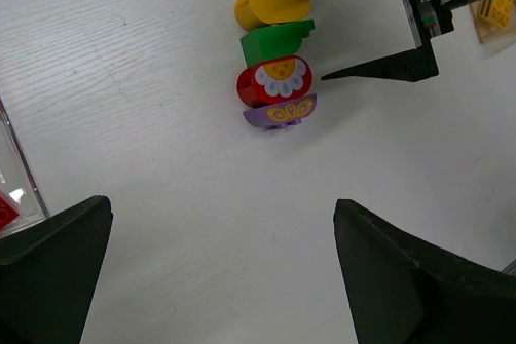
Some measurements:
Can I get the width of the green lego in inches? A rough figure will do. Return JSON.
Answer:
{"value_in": 1}
